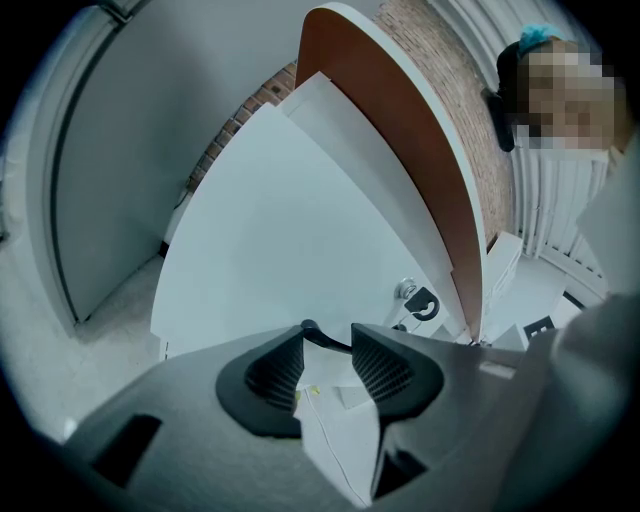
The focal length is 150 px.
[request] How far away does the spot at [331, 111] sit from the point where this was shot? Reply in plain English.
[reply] The spot at [331, 111] sits 9.7 centimetres from the camera.
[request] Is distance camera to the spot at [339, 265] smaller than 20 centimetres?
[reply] Yes
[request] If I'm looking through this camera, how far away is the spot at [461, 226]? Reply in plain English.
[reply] The distance between the lens and the spot at [461, 226] is 12.5 centimetres.
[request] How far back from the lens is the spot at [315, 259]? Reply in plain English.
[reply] Looking through the camera, the spot at [315, 259] is about 10.0 centimetres away.
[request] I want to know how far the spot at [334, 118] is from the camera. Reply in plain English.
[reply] The camera is separated from the spot at [334, 118] by 10.0 centimetres.
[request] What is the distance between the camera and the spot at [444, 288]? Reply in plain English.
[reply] From the viewpoint of this photo, the spot at [444, 288] is 25.9 centimetres away.
